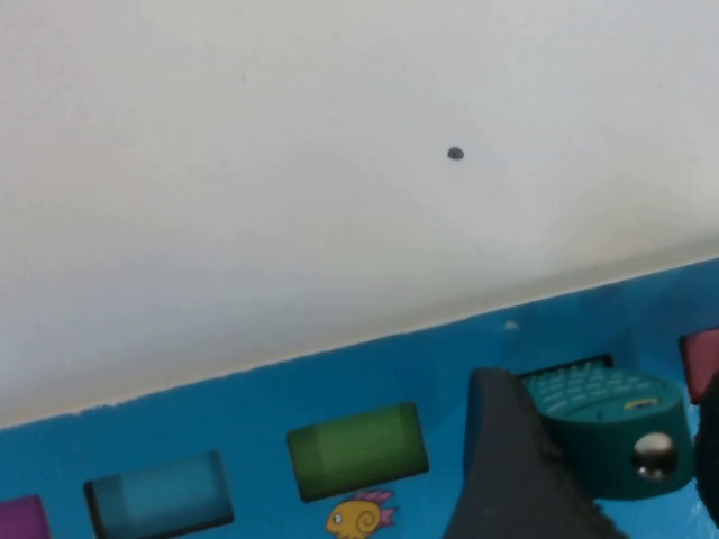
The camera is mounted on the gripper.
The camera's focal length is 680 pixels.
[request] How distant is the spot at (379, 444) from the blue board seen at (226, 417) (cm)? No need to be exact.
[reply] Roughly 3 centimeters.
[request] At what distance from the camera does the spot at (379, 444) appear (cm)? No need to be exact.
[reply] I'd say 13 centimeters.
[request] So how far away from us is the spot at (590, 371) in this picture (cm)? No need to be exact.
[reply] I'd estimate 12 centimeters.
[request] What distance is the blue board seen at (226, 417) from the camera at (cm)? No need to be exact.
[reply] Looks like 13 centimeters.
